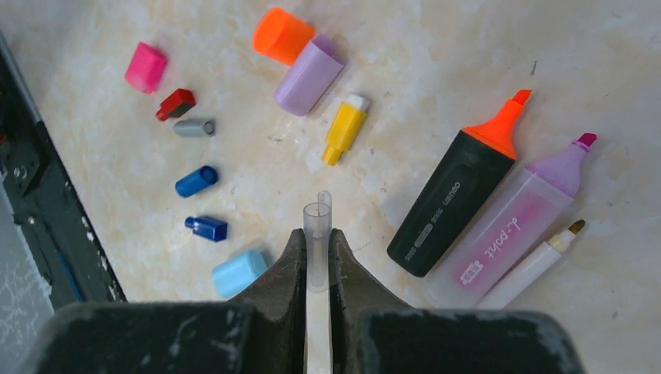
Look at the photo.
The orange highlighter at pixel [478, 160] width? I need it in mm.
27 millimeters
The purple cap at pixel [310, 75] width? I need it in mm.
23 millimeters
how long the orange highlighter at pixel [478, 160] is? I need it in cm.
10.0 centimeters
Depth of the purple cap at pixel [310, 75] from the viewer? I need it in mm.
182 millimeters
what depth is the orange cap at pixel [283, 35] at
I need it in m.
0.179 meters
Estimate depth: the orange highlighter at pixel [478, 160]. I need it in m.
0.149 meters
